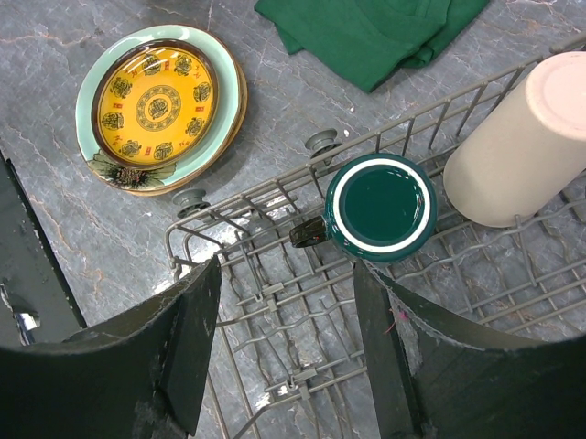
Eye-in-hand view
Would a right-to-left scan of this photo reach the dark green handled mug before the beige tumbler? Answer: no
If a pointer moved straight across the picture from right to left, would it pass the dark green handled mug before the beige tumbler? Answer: no
